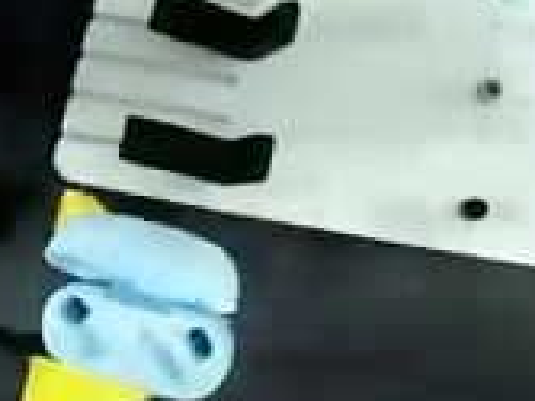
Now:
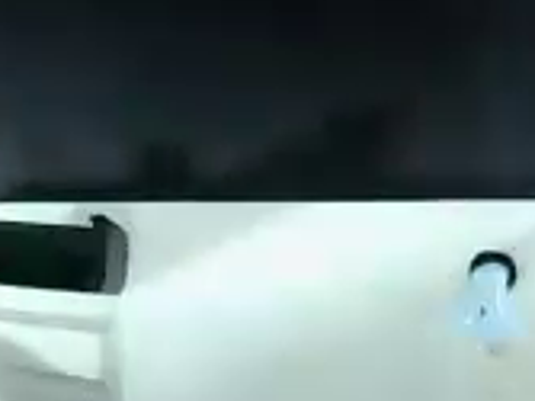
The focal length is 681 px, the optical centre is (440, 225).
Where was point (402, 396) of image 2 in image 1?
[446, 34]
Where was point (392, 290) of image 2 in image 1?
out of view
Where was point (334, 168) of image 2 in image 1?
out of view
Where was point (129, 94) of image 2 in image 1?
out of view
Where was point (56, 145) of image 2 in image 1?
out of view
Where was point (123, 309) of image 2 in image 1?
out of view
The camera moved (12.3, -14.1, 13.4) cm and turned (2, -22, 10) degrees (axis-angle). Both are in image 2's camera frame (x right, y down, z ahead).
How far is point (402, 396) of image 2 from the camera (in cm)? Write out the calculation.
Same point in image 1: (446, 34)
Lens distortion: too large to triangulate
Depth by eye ≈ 18.0 cm
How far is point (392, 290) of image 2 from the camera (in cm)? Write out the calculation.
Same point in image 1: out of view, so can't triangulate
Depth by eye ≈ 18.5 cm
